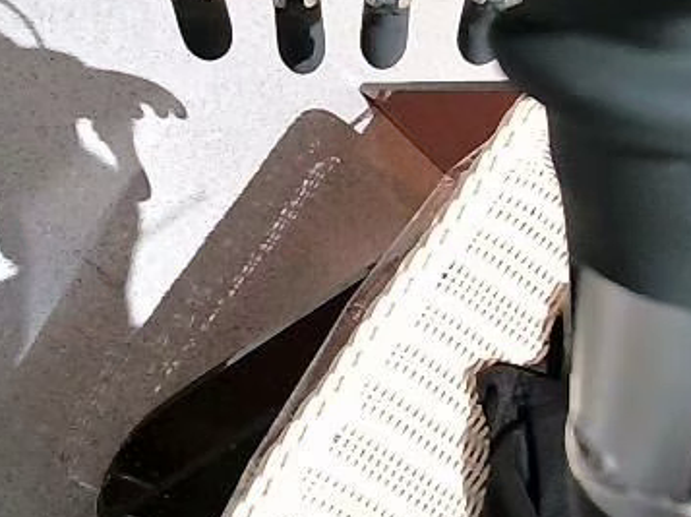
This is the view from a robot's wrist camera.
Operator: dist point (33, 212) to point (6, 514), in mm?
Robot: About 276 mm
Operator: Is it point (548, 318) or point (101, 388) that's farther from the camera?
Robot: Point (101, 388)
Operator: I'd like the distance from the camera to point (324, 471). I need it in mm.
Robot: About 370 mm
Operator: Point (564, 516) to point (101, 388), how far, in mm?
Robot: About 414 mm
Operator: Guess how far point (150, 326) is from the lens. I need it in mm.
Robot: About 594 mm
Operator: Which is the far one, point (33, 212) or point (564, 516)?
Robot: Point (33, 212)
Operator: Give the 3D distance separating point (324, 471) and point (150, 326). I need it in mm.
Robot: About 293 mm
